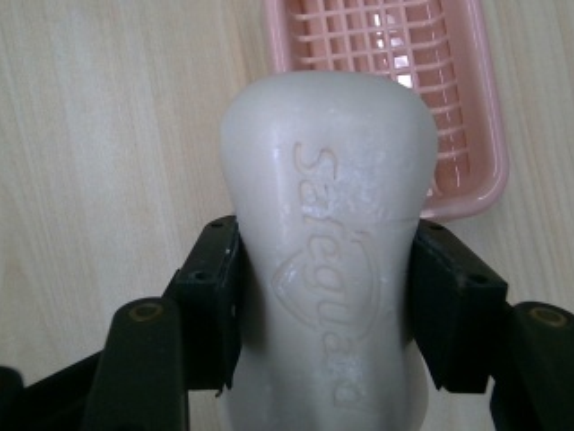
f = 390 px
sensor-to-point (219, 345) distance - 6.9 cm.
point (321, 291) depth estimate - 6.8 cm.
camera range to point (503, 250) - 18.3 cm.
more distant of point (338, 198) / point (0, 295) - Point (0, 295).
